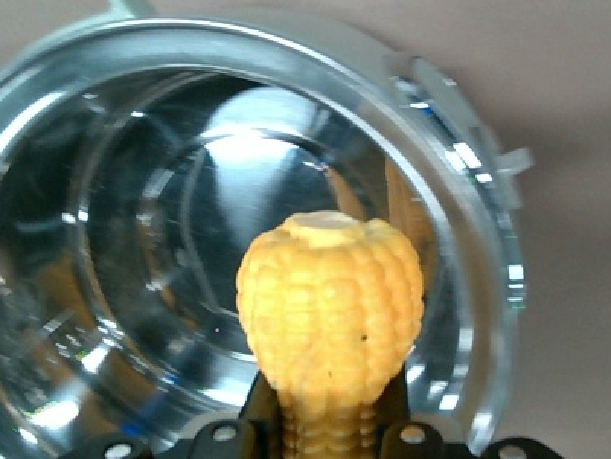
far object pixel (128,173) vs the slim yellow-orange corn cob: Pixel (128,173)
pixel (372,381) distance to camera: 0.132 meters
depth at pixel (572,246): 0.327 meters
